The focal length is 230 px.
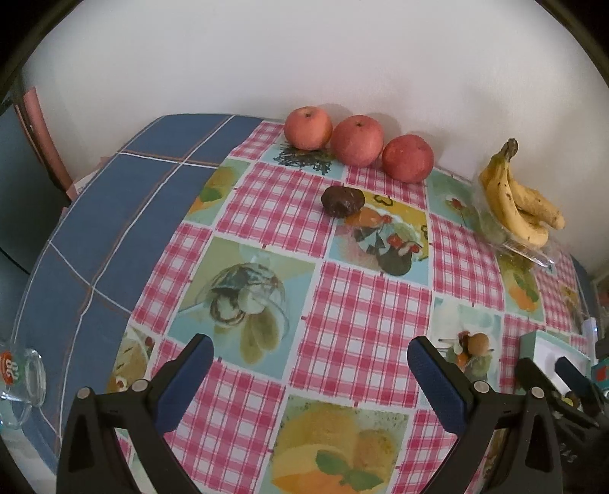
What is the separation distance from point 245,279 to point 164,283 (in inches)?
3.45

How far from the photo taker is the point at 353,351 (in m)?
0.197

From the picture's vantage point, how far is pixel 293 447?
0.152m

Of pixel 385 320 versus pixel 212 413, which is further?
pixel 385 320

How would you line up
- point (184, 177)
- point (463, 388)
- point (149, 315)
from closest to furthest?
point (463, 388) → point (149, 315) → point (184, 177)

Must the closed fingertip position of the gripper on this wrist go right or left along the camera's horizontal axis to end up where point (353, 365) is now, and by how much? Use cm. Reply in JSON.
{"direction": "right", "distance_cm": 4.0}

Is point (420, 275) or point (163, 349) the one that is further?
point (420, 275)

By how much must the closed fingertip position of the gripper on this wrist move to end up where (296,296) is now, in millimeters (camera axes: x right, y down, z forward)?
(-11, -8, 85)

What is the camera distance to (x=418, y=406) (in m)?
0.175

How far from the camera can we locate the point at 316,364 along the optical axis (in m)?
0.189

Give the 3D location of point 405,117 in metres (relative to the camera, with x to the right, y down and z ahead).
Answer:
(0.160, -0.246, 0.302)

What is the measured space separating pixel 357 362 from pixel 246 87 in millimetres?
458

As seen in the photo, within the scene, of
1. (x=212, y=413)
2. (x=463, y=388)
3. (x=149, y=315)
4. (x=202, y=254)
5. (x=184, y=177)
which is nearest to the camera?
(x=463, y=388)

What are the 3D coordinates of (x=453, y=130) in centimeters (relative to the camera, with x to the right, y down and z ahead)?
(24.2, -22.8, 28.6)

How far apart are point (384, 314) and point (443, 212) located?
193 mm

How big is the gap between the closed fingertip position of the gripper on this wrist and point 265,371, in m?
0.082

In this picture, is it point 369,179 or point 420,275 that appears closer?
point 420,275

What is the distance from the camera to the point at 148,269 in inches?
8.33

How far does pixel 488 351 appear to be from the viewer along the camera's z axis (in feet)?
0.663

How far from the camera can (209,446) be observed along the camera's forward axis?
0.143m

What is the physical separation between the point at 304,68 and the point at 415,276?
1.168 feet

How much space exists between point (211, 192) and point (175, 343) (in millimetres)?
182

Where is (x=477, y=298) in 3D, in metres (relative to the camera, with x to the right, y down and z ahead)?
(0.203, 0.037, 0.227)

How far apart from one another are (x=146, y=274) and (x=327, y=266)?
0.195 m

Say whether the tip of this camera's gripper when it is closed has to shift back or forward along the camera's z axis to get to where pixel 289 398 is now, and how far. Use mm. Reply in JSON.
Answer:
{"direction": "forward", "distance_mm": 43}

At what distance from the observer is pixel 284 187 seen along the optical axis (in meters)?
0.274

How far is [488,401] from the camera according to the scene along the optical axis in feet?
0.168
